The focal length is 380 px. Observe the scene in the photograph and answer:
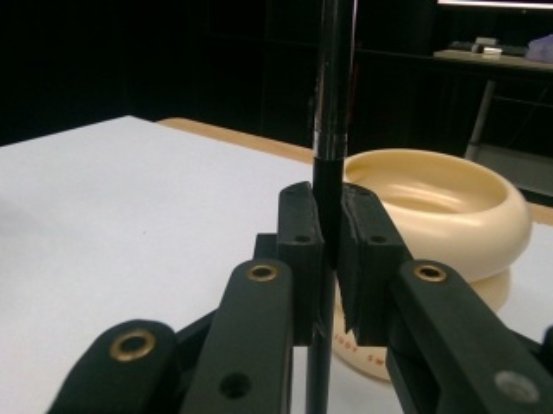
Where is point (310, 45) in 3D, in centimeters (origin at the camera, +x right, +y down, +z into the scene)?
(10.8, -51.3, 118.4)

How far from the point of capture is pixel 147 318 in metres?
0.235

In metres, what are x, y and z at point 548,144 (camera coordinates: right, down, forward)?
(1.018, -0.236, 1.345)

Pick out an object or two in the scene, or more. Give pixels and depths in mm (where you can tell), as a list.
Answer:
- holder (457, 207)
- thin black pen (330, 121): 83 mm

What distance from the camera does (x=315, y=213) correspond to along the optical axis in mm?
90

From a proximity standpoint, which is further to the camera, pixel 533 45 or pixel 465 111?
pixel 465 111

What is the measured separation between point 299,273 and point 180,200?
1.038 ft

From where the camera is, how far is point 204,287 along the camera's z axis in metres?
0.262

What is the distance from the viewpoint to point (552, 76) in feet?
2.803

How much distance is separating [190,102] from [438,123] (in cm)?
109.5

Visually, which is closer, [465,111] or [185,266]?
[185,266]

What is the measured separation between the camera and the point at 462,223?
148mm

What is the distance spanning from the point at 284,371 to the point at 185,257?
0.254 metres

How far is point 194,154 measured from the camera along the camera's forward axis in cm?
48.9

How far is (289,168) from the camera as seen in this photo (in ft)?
1.499

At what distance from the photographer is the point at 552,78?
855mm

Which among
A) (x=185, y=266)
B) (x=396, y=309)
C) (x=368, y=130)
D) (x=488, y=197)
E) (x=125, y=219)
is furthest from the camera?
(x=368, y=130)

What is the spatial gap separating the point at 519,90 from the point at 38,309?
159.5 cm
